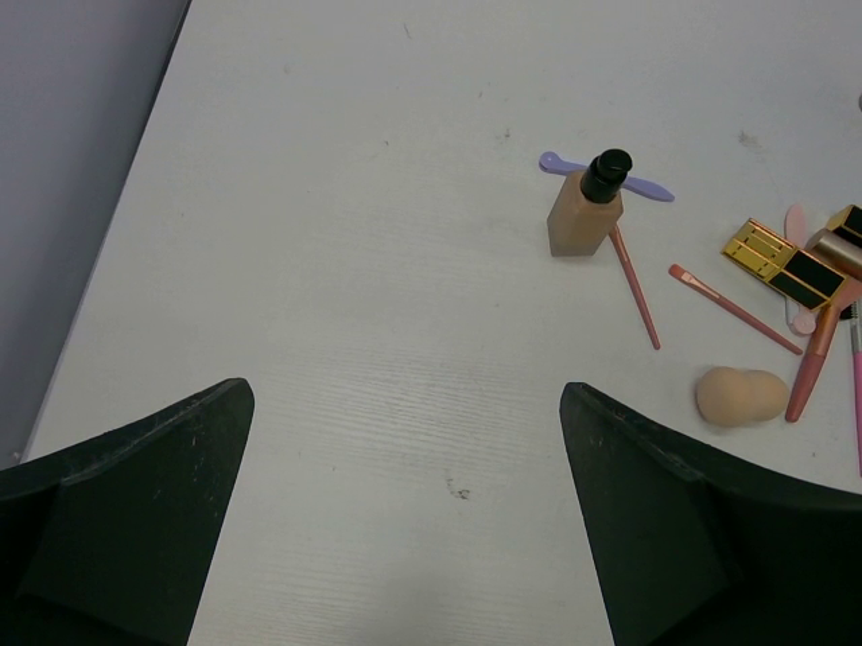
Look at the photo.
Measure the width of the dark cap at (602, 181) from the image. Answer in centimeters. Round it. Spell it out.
two centimetres
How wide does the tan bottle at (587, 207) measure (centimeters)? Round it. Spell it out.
four centimetres
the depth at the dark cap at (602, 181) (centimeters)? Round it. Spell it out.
thirty centimetres
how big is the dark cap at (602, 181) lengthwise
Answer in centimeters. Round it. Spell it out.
three centimetres
